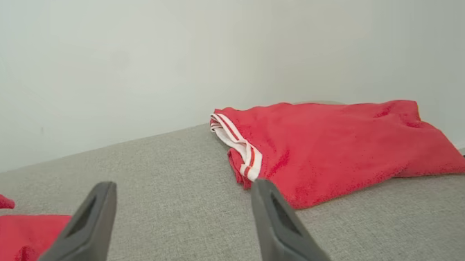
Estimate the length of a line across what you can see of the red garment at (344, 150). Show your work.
True size ≈ 20.3 cm
Edge pixels: (229, 161), (449, 141)
Size in pixels = sqrt((449 - 229)^2 + (161 - 141)^2) = 221 px
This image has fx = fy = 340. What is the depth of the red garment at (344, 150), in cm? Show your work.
Depth = focal length * true size / size in pixels = 340 * 20.3 / 221 = 31.2 cm
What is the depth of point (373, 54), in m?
0.63
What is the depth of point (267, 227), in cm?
9.1
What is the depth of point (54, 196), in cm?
35.0
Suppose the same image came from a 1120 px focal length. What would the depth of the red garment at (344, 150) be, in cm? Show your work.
Depth = focal length * true size / size in pixels = 1120 * 20.3 / 221 = 102.9 cm
